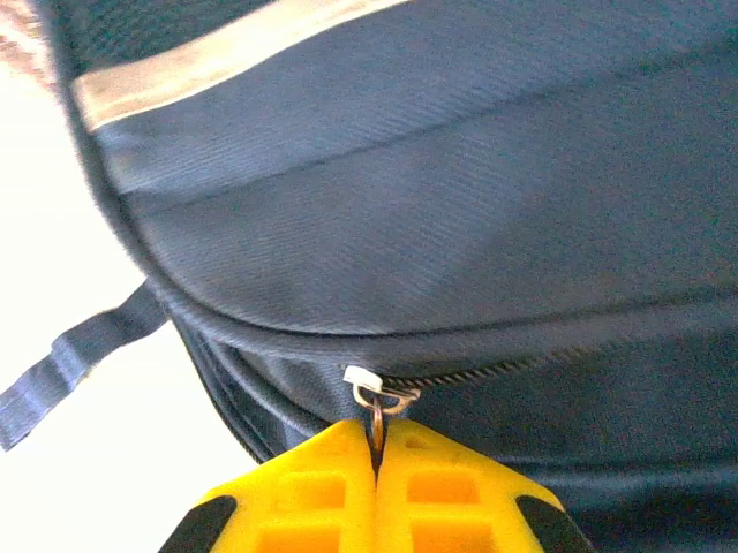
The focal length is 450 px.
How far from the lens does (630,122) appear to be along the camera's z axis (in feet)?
0.25

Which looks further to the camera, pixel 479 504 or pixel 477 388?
pixel 477 388

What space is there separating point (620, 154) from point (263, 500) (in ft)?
0.26

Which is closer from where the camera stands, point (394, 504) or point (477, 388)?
point (394, 504)

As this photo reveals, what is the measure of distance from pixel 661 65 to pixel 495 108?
0.089 feet

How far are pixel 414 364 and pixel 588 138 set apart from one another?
0.169 ft

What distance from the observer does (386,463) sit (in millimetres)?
73

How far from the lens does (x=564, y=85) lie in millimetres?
76

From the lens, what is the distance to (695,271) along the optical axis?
0.08m

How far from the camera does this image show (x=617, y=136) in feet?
0.25

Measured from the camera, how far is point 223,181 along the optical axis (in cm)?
9.5

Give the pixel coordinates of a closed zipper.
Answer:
(520, 366)

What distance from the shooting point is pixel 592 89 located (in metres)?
0.07

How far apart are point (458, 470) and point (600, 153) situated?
5.8 centimetres

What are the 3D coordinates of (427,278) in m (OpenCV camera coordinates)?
(0.010, 0.000, 0.085)

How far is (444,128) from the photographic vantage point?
3.19 inches

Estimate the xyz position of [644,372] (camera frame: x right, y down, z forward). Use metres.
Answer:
(0.056, 0.020, 0.092)
